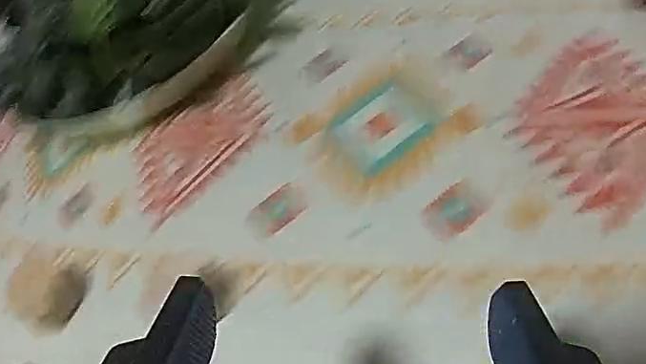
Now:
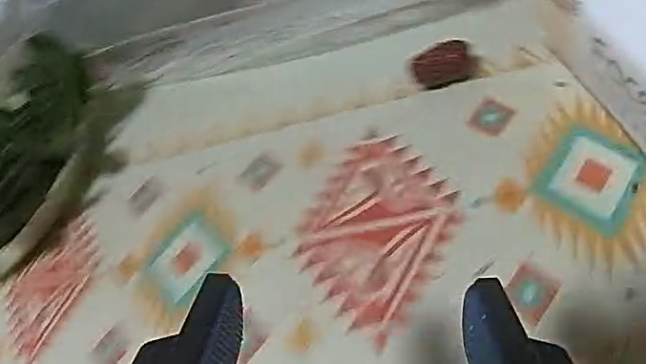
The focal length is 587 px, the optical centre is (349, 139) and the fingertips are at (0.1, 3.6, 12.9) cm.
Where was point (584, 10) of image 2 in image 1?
out of view
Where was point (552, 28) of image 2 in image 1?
out of view
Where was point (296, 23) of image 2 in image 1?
out of view
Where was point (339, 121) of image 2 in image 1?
[553, 19]
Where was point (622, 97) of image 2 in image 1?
out of view
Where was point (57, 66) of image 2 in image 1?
out of view
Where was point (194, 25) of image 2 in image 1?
out of view
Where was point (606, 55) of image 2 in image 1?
out of view
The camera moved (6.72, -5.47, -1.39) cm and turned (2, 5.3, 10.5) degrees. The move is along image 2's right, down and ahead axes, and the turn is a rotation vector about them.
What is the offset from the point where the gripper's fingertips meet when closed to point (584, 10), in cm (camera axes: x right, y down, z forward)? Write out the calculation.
Match in image 1: out of view, so can't triangulate
Depth by eye ≈ 21.3 cm
Right of the camera ≈ 9.2 cm
Down from the camera ≈ -5.1 cm
Offset = (right, down, depth) − fingertips = (9.2, -5.1, 21.3) − (0.1, 3.6, 12.9) = (9.1, -8.7, 8.4) cm
Between the fingers? no
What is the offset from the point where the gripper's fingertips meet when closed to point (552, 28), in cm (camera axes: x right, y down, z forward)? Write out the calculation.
Match in image 1: out of view, so can't triangulate
Depth by eye ≈ 24.8 cm
Right of the camera ≈ 9.1 cm
Down from the camera ≈ -5.0 cm
Offset = (right, down, depth) − fingertips = (9.1, -5.0, 24.8) − (0.1, 3.6, 12.9) = (9.0, -8.6, 11.9) cm
Between the fingers? no
